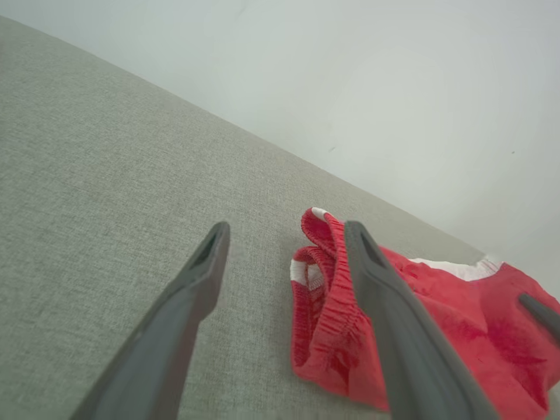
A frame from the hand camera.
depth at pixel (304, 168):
0.412 metres
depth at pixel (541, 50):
0.536 metres
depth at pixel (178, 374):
0.066 metres
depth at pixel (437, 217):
0.741 metres
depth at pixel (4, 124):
0.195 metres
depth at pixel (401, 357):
0.064 metres
